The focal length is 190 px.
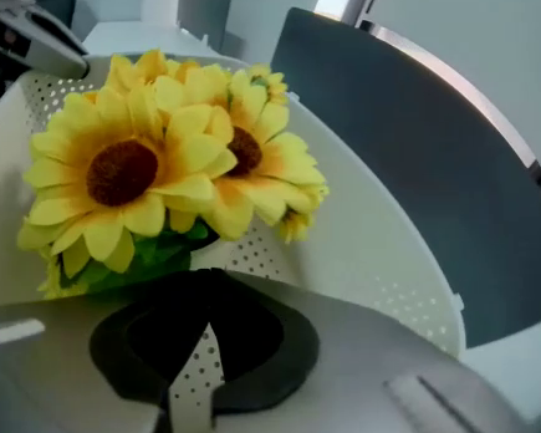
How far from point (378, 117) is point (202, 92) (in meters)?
0.34

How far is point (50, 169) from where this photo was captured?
0.152ft

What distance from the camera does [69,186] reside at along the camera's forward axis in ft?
0.17

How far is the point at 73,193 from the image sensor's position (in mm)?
55

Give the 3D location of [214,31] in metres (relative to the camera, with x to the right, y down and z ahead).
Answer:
(-0.190, -0.780, 0.539)

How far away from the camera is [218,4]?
445mm

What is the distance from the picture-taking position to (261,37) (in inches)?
23.32

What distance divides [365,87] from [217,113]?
0.34 metres

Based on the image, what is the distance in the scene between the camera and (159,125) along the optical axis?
75 millimetres

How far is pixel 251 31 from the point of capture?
0.61 meters

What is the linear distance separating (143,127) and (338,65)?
0.40 meters

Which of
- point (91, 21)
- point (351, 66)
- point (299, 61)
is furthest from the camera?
point (91, 21)

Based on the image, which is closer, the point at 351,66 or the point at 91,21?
the point at 351,66

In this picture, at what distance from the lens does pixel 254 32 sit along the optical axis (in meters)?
0.60

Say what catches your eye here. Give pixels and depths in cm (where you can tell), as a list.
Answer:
- dotted basket wall (369, 249)
- blooms (147, 169): 7.5 cm

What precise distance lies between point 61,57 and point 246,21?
0.94 metres

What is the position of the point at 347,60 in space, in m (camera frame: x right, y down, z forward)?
(0.168, -0.283, 0.288)

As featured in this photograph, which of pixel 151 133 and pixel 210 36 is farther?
pixel 210 36
